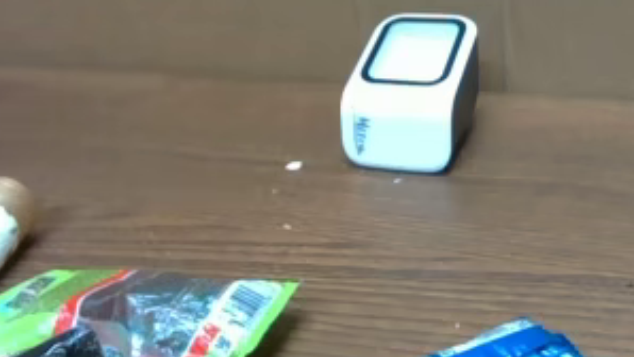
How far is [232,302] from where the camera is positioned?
0.380 metres

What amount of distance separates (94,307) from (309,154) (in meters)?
0.239

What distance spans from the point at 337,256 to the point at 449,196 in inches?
3.81

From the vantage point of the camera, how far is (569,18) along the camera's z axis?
1.905ft

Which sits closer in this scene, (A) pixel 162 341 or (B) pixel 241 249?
(A) pixel 162 341

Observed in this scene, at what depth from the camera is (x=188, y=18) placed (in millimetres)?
780

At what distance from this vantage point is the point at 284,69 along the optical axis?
0.753 m

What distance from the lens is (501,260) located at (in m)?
0.416

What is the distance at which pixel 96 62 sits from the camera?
879 mm

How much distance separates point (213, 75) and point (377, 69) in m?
0.310

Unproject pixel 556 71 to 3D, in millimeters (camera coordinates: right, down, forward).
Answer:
(221, -99, 609)

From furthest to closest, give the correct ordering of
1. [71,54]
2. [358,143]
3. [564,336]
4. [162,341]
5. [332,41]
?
[71,54], [332,41], [358,143], [162,341], [564,336]

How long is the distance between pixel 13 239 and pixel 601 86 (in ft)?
1.576

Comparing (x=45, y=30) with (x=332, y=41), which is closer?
(x=332, y=41)

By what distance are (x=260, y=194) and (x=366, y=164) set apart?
8.4 cm

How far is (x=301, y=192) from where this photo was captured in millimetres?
532

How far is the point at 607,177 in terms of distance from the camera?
0.477m

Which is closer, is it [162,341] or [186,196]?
[162,341]

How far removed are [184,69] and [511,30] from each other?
0.388m

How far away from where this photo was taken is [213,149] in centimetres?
62.1

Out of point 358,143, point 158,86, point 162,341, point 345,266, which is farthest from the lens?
point 158,86

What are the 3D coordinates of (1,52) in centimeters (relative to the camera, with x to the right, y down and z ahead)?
(-39.8, -16.5, 95.0)

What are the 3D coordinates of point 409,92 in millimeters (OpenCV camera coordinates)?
(70, -64, 511)
